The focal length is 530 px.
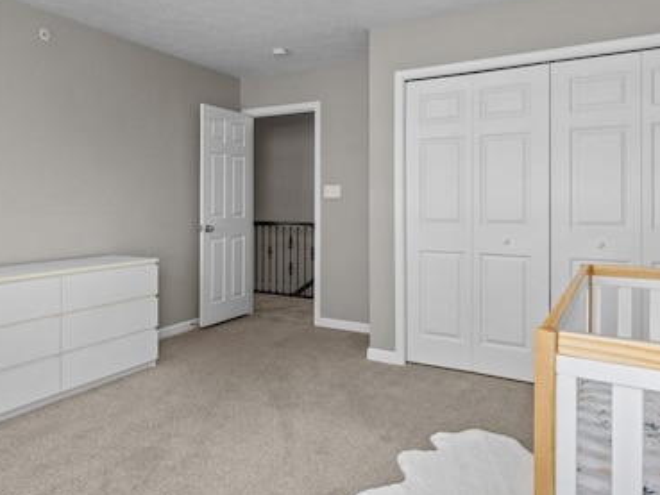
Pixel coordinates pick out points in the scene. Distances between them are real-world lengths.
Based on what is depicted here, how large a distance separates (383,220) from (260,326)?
1.68 metres

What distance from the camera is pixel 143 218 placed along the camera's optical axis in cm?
409

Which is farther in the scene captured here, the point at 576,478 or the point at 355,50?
the point at 355,50

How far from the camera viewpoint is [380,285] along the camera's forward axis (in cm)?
400

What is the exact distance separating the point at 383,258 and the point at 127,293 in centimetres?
182

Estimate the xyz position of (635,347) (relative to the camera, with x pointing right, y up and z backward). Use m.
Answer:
(0.58, -0.19, -1.15)

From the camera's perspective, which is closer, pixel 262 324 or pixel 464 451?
pixel 464 451

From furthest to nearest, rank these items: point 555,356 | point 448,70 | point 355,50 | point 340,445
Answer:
1. point 355,50
2. point 448,70
3. point 340,445
4. point 555,356

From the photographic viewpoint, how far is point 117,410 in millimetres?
2813

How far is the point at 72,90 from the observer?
11.1 feet

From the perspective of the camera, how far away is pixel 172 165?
436 cm

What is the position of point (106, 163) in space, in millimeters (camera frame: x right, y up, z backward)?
(-1659, 621, -3704)

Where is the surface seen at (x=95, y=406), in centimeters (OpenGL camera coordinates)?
(-131, -89, -285)

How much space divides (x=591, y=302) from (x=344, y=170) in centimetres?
267

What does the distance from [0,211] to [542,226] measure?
10.9 feet

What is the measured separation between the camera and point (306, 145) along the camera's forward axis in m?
7.19

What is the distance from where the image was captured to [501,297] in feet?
12.0

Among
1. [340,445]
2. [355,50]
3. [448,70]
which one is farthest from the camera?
[355,50]

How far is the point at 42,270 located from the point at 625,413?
2720mm

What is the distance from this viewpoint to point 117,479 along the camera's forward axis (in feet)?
6.95

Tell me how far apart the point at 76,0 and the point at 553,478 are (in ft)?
11.0

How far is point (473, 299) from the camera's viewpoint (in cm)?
374

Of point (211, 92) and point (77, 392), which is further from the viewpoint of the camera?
point (211, 92)
